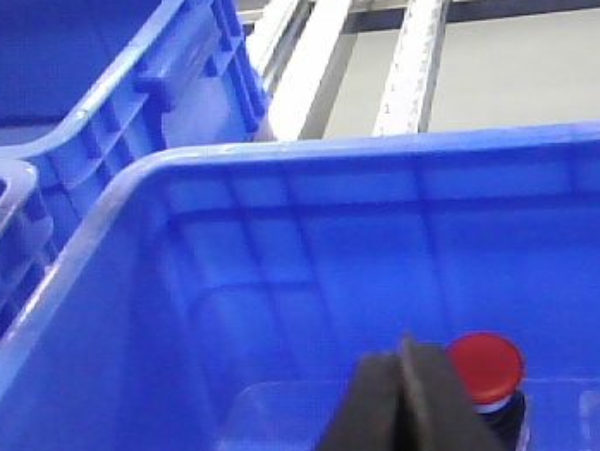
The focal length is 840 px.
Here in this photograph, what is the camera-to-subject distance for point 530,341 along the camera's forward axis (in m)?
0.440

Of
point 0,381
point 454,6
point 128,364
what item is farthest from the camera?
point 454,6

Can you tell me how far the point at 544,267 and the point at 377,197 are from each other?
8.9cm

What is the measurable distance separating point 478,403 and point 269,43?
0.611 meters

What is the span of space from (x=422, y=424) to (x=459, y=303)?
0.349 metres

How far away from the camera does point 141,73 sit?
537mm

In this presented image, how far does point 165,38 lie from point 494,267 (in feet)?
0.930

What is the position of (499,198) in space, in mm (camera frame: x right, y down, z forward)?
(92, -12, 383)

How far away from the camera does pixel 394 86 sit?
2.534 ft

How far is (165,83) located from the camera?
0.544m

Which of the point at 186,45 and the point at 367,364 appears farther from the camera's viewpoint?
the point at 186,45

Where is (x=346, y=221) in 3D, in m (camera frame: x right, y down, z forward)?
(0.023, -0.002, 0.412)

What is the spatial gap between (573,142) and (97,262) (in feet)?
0.693

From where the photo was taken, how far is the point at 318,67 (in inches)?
30.96

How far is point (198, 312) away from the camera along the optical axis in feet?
1.508

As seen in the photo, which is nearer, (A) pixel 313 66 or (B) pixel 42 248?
(B) pixel 42 248

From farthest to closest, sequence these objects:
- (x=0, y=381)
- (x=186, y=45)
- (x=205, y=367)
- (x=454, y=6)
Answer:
(x=454, y=6) → (x=186, y=45) → (x=205, y=367) → (x=0, y=381)

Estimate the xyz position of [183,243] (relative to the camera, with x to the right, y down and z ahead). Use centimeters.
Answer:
(-5.9, 0.9, 43.8)

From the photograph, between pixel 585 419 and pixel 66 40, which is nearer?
pixel 585 419

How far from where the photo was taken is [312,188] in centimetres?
40.4

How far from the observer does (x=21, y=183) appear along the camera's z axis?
0.431m

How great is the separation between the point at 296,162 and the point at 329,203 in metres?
0.027

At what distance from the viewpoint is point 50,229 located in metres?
0.450
